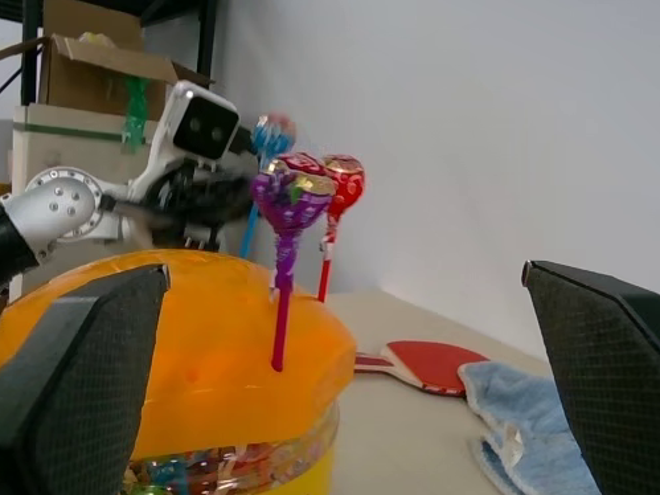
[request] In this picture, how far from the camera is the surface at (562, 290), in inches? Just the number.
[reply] 3.5
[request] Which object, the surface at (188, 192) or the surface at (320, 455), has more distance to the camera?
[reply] surface at (188, 192)
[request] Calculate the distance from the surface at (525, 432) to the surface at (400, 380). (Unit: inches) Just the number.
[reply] 6.7
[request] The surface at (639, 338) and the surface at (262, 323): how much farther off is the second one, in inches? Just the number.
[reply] 5.0
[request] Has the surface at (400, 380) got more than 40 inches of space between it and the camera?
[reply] no
